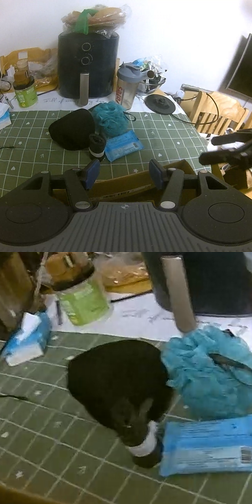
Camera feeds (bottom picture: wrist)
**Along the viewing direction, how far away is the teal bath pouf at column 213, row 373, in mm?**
379

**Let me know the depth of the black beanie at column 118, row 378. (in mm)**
428

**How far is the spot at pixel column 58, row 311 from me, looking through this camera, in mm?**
822

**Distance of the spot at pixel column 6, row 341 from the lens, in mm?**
825

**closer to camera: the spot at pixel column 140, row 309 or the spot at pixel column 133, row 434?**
spot at pixel column 133, row 434

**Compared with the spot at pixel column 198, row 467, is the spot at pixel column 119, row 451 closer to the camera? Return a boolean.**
False

